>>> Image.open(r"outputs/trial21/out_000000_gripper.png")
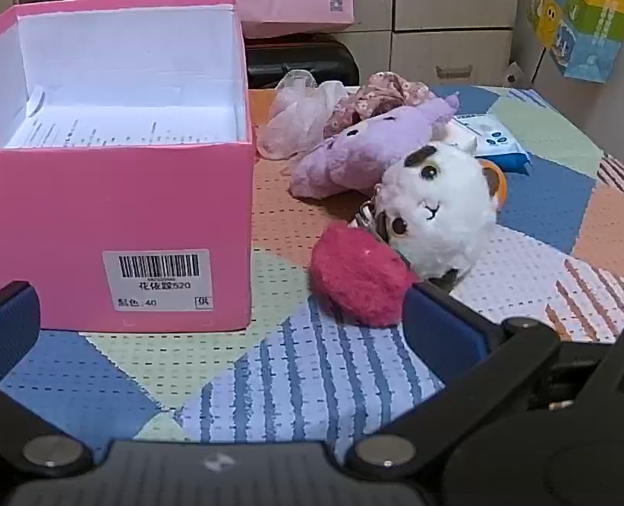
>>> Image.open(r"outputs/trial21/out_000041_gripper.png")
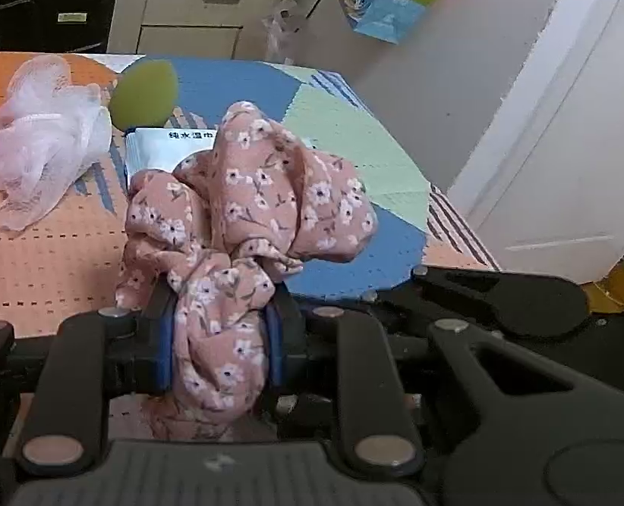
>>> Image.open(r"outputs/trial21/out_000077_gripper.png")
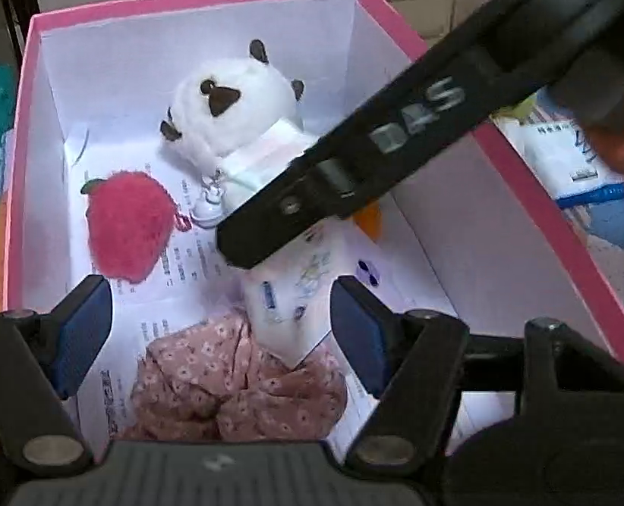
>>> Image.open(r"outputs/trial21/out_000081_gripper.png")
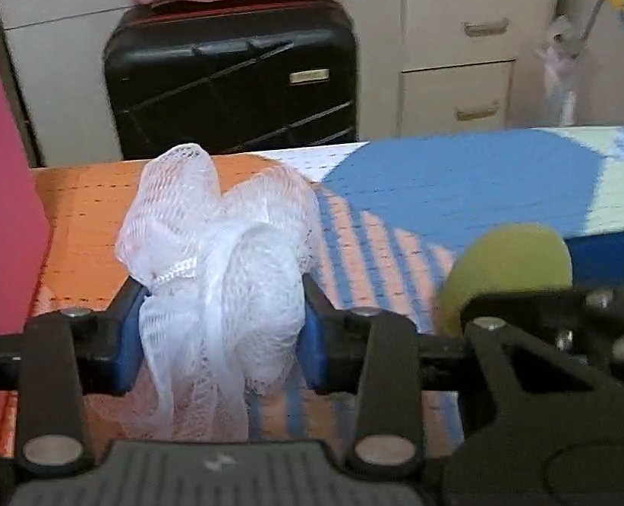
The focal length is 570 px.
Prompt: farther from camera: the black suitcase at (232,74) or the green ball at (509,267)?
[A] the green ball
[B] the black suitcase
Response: B

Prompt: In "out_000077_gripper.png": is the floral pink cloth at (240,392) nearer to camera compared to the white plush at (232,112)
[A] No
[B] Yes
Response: B

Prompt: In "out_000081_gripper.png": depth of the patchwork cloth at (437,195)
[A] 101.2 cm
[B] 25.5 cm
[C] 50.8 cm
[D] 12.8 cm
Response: B

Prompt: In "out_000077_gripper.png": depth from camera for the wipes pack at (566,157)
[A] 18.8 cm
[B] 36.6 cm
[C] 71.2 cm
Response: B

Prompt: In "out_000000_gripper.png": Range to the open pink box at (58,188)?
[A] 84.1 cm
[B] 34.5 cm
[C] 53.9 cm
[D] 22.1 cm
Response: D

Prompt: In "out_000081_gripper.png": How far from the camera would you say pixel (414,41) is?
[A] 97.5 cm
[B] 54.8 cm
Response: A

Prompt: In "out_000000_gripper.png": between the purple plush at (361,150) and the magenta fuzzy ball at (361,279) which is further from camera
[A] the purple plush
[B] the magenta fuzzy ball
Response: A

